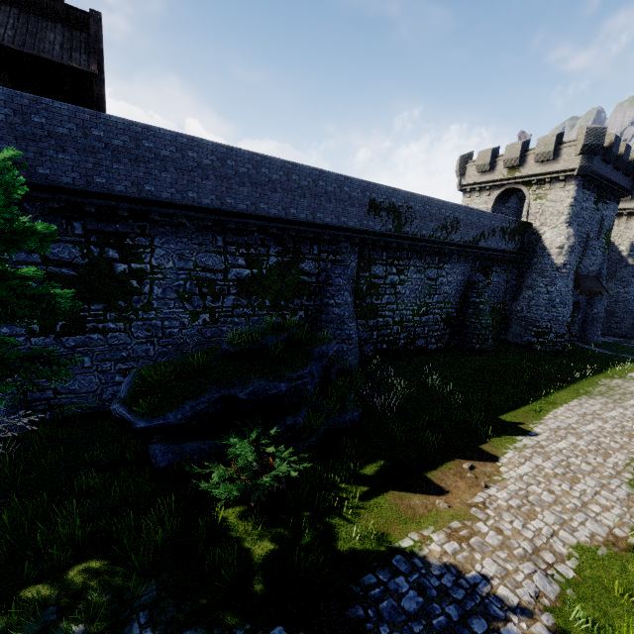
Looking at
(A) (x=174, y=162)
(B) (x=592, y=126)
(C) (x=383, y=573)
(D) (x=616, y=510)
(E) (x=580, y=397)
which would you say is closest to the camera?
(C) (x=383, y=573)

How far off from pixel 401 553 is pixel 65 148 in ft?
48.9

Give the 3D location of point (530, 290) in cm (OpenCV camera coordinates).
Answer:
(1805, -222, 2680)

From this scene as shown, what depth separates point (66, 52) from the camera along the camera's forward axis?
1030 cm

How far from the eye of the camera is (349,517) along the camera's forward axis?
764cm

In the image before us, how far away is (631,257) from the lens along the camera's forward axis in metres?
36.4

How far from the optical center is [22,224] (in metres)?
5.85

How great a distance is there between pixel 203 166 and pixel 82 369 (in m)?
9.21

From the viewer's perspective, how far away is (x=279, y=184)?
14398mm

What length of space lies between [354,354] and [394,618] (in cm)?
1233

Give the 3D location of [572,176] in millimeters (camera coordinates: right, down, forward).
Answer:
(19841, -10903, 24656)

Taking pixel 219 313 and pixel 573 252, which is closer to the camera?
pixel 219 313

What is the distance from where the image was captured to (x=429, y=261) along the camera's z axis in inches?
853

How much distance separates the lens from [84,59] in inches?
413

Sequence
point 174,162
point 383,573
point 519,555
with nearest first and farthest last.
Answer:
point 383,573 → point 519,555 → point 174,162

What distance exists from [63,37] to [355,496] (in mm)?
17318

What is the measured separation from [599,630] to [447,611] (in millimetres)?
2807

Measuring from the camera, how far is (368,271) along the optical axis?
62.1ft

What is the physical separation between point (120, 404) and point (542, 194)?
107 ft

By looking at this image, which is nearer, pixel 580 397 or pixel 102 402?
pixel 102 402

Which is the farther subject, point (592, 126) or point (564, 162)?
point (564, 162)

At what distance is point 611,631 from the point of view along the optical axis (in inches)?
218

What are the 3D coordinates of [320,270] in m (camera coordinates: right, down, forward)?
(0.19, -2.49, 17.11)
